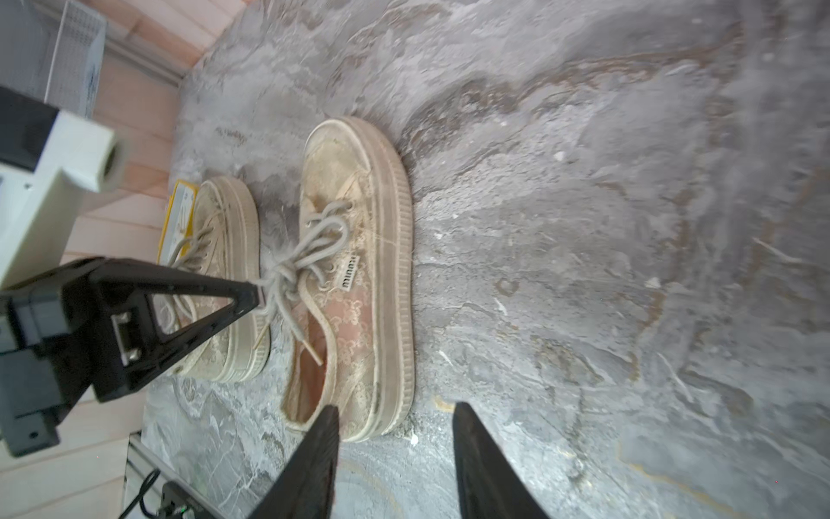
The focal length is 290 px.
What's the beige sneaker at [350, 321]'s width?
The beige sneaker at [350, 321] measures 10.0cm across.

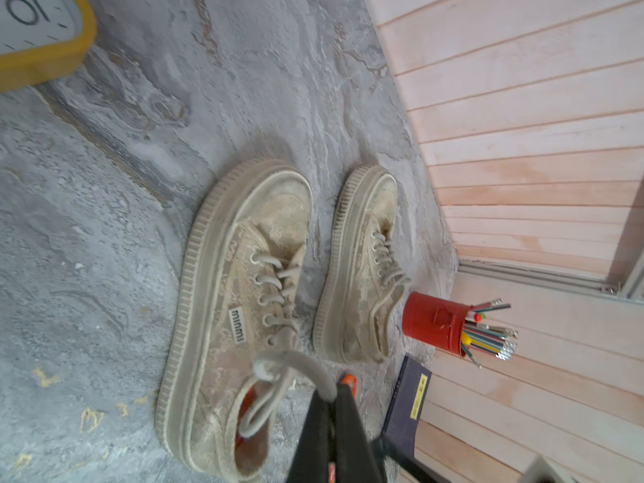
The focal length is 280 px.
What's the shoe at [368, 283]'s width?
The shoe at [368, 283] measures 9.3cm across.

